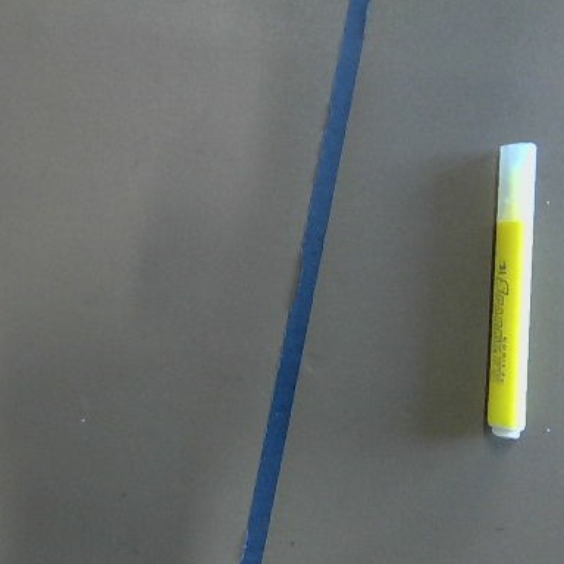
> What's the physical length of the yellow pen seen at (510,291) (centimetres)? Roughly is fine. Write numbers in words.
thirteen centimetres
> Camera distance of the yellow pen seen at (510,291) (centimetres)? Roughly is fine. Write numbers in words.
thirty-one centimetres
